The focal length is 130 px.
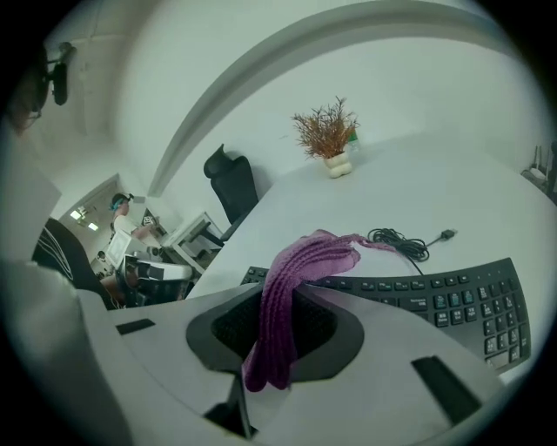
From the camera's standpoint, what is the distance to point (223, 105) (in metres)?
0.703

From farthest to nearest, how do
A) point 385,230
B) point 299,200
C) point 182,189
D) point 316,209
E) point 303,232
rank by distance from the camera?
point 182,189 > point 299,200 > point 316,209 > point 303,232 > point 385,230

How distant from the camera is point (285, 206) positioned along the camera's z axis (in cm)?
48.4

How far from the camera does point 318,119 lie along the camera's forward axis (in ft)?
1.142

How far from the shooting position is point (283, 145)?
78.4 cm

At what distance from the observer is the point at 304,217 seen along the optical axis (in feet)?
1.193

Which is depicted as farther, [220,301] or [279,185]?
[279,185]

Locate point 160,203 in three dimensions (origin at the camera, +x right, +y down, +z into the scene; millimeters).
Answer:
(-2074, -288, 1852)

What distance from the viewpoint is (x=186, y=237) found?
1.319 meters

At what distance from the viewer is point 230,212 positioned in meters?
1.133

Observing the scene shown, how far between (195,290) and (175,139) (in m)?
1.223

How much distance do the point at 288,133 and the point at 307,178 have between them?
0.356 metres

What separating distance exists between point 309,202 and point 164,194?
2235 millimetres

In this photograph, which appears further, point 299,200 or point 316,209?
point 299,200

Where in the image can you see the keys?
[439,301]

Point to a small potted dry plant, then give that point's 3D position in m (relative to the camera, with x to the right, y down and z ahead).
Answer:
(329, 144), at (0.176, -0.262, 0.404)

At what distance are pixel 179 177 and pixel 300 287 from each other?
1.760 m

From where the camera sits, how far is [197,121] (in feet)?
2.639

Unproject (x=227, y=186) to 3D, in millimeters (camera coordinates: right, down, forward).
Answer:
(-411, -266, 1007)
